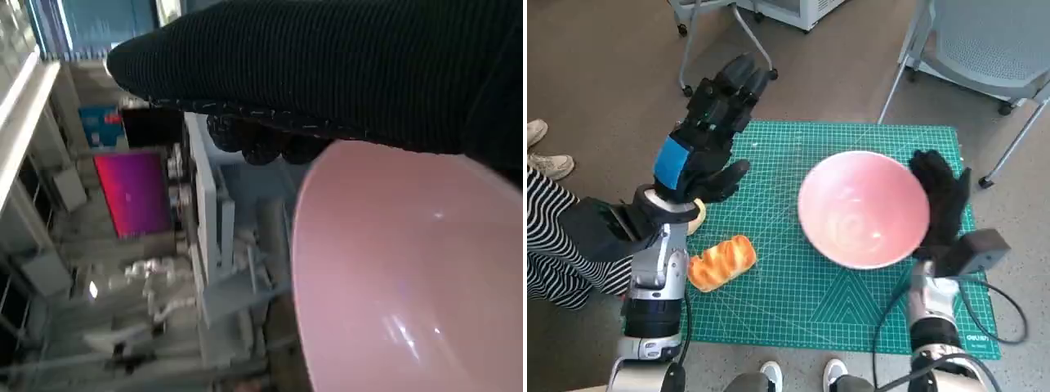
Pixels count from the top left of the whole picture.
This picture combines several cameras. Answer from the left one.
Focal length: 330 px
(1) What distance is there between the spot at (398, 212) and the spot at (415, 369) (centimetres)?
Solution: 9.3 cm.
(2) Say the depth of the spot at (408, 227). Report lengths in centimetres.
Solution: 18.8 cm.
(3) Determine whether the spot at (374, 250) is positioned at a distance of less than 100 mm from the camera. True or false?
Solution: False.
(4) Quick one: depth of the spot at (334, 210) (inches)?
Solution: 7.7 in.
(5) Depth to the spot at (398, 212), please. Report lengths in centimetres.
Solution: 18.5 cm.
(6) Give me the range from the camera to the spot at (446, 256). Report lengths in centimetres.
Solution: 17.9 cm.
